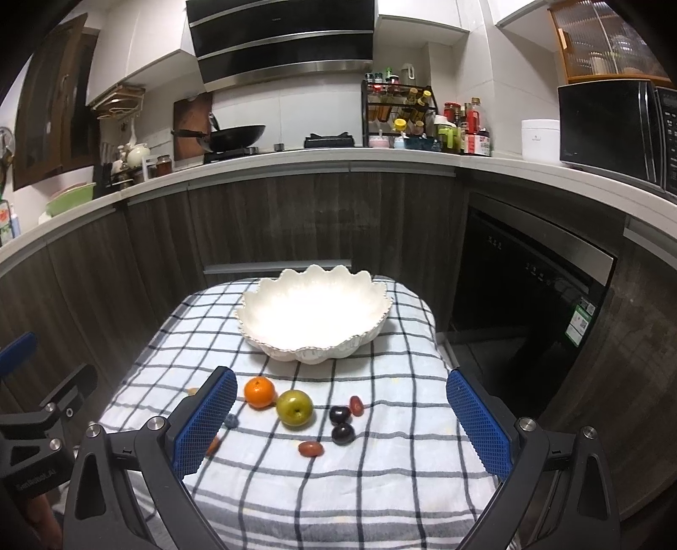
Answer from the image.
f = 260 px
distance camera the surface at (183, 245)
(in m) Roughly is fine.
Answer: 0.89
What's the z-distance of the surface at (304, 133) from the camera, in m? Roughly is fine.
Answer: 1.18
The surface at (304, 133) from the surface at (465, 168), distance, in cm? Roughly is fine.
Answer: 86
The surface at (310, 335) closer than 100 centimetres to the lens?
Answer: yes
